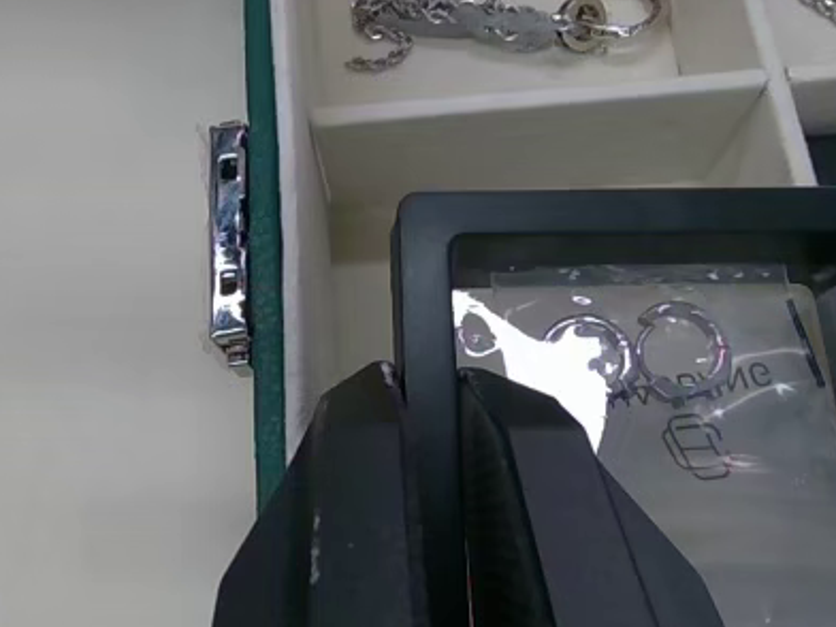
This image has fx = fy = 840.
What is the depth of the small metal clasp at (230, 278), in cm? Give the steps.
Actual span ≈ 3.5 cm
Edge pixels: (230, 122), (230, 363)
Span in pixels = 363 - 122 = 241 px
Depth = focal length · actual span / span in pixels = 840 · 3.5 / 241 = 12.2 cm
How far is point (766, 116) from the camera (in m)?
0.137
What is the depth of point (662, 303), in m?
0.111
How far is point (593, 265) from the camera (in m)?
0.111
